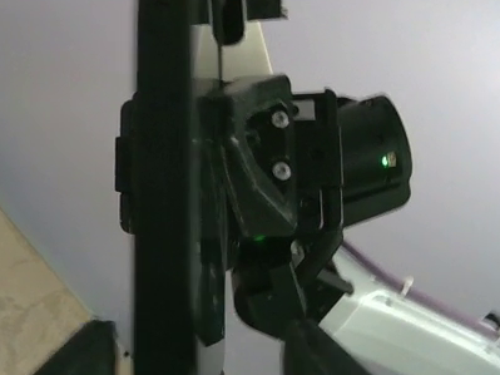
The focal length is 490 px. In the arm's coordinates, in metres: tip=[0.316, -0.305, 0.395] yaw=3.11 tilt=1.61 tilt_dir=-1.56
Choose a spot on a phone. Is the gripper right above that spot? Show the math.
Phone: at (172, 186)
Where the gripper would land: (198, 346)
Offset right in the picture ≈ -0.027 m
Offset up in the picture ≈ 0.006 m
Picture right, in the arm's axes = (cos(yaw), sin(yaw)) = (cos(3.11), sin(3.11)) = (-1.000, 0.032)
Picture up, in the arm's axes = (-sin(yaw), cos(yaw)) = (-0.032, -1.000)
Move = offset right * picture right + offset up * picture up = -0.027 * (-1.000, 0.032) + 0.006 * (-0.032, -1.000) = (0.027, -0.007) m
Goal = tip + move = (0.316, -0.305) + (0.027, -0.007) = (0.343, -0.312) m
Length of the move = sqrt(0.027^2 + (-0.007)^2) = 0.028 m
Lined up (within 0.02 m)? 0.028 >= 0.02, so no
